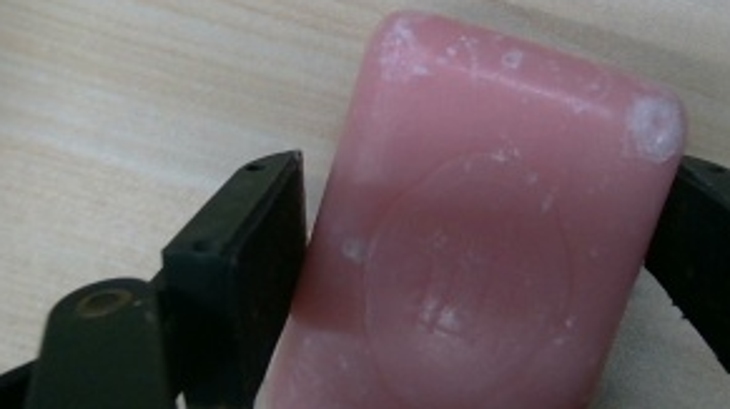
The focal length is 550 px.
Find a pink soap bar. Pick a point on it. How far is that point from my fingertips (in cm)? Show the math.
Where the fingertips would meet: pixel (471, 184), depth ≈ 11.2 cm
Pink soap bar: pixel (507, 156), depth ≈ 7.2 cm
Forward = object depth − fingertip depth = 7.2 − 11.2 = -4.0 cm
Right of the fingertips ≈ 0.2 cm
Down from the fingertips ≈ -0.6 cm
Straight-line distance = √(forward² + right² + down²) = √((-4.0)² + 0.2² + (-0.6)²) = 4.0 cm
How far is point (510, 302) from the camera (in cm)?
7.4
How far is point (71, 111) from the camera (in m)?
0.119
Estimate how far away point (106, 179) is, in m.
0.119
